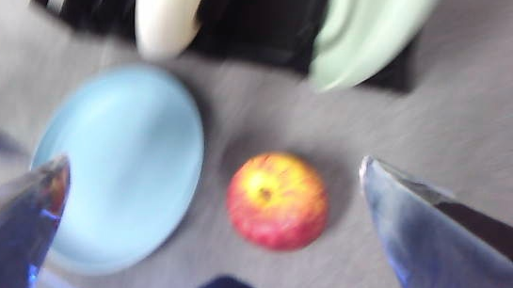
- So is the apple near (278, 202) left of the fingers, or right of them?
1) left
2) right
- 2)
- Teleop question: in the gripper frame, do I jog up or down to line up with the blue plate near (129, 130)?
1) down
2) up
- 1)
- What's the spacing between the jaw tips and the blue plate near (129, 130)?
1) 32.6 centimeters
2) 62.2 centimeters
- 1)
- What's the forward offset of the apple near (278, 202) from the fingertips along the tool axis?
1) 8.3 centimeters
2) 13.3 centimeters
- 2)
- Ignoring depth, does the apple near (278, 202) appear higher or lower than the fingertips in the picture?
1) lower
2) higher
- 1)
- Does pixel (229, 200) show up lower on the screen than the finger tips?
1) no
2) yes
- 2)
